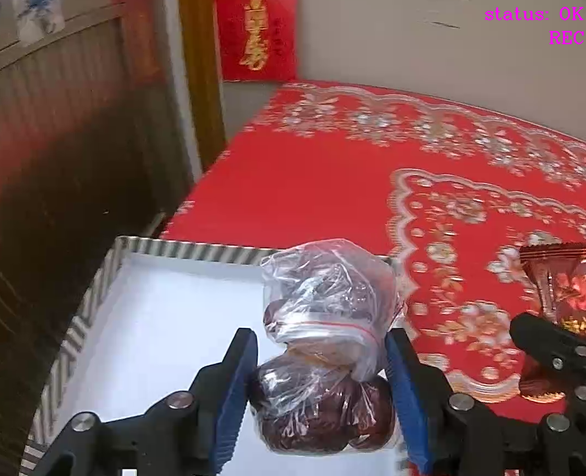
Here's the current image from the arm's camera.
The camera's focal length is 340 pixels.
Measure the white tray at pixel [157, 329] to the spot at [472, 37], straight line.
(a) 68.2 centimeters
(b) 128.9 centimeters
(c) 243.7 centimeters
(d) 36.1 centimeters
a
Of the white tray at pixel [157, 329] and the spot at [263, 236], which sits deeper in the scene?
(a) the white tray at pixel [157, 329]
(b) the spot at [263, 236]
b
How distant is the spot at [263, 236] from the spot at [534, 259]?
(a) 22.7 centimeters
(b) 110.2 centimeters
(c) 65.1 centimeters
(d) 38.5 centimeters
a
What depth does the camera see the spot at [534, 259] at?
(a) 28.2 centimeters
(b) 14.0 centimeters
b
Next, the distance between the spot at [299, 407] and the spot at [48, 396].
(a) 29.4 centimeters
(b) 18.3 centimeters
b
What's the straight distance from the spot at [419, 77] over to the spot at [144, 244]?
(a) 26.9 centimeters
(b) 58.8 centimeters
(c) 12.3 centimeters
b
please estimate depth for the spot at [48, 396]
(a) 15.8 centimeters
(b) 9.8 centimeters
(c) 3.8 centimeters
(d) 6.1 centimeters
a
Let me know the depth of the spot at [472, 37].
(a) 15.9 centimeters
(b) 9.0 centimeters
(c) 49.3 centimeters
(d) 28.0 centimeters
c
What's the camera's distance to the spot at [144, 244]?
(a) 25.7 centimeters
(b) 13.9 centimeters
a
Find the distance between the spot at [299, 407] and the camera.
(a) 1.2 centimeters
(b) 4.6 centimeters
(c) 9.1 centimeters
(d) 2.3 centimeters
c
